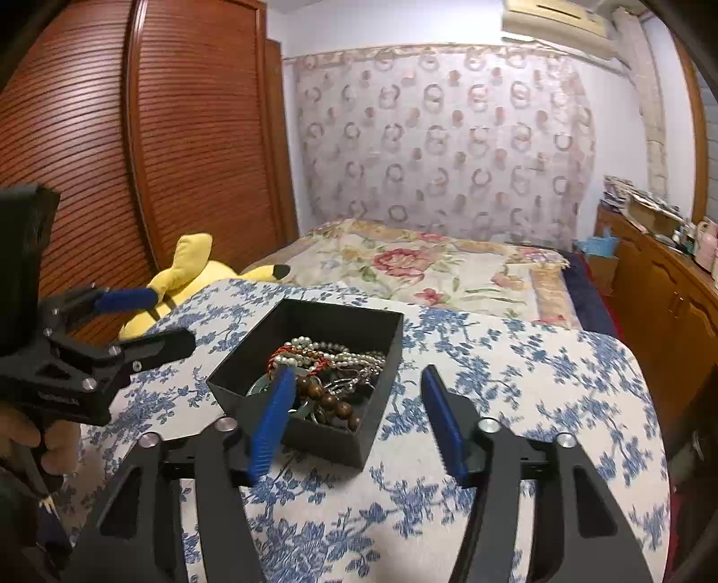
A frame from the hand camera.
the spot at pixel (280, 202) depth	1.33 metres.
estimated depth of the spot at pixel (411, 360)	0.27 metres.
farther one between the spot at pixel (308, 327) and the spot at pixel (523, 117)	The spot at pixel (523, 117).
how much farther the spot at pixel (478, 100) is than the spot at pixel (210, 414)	1.16 metres.
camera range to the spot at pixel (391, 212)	2.07 metres.
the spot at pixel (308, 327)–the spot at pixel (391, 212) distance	1.96 metres.
